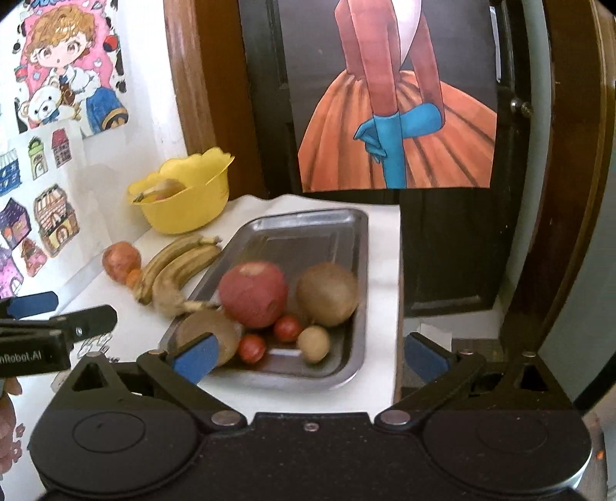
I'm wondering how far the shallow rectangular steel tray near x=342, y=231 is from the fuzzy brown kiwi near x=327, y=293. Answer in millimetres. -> roughly 183 mm
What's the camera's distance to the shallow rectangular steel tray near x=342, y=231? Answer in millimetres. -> roughly 414 mm
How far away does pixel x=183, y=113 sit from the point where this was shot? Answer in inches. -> roughly 19.8 in
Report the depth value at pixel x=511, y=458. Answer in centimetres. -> roughly 3.6 cm
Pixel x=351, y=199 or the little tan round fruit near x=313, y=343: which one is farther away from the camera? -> pixel x=351, y=199
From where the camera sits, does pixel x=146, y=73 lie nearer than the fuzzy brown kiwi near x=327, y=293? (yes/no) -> no
